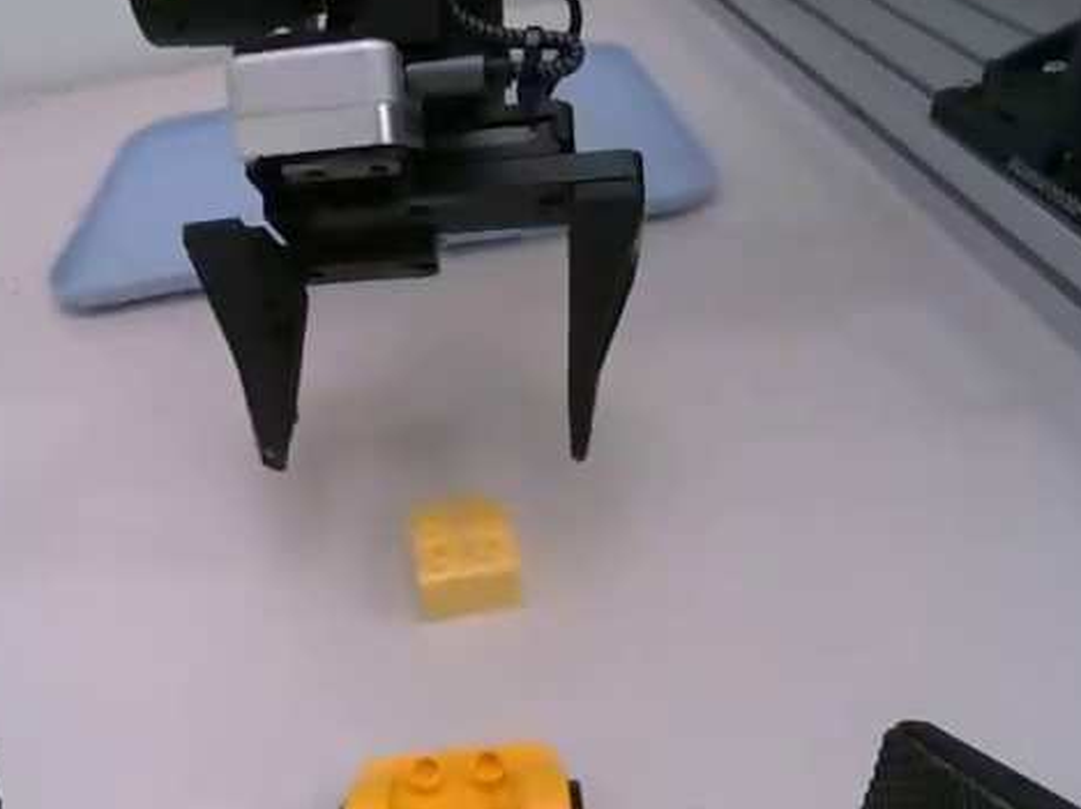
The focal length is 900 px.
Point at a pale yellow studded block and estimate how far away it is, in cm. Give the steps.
Position in the image: (464, 547)
Endpoints: (456, 500), (475, 611)
Span in pixels = sqrt((475 - 456)^2 + (611 - 500)^2) = 113 px
True span ≈ 3.9 cm
Depth = focal length * true span / span in pixels = 900 * 3.9 / 113 = 31.1 cm
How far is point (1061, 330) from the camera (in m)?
0.359
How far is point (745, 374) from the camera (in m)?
0.374
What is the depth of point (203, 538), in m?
0.348
